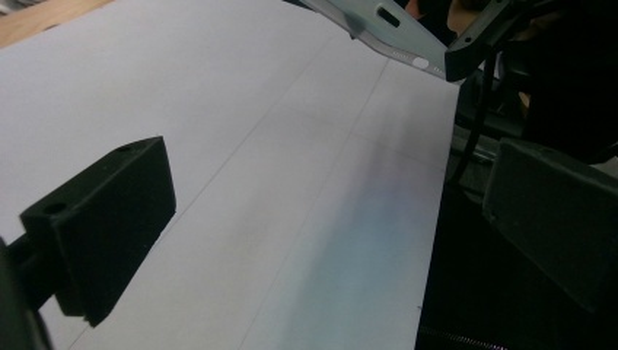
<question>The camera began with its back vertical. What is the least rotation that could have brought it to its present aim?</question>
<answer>50 degrees.</answer>
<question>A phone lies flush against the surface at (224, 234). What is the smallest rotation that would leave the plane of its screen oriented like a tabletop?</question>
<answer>0 degrees.</answer>
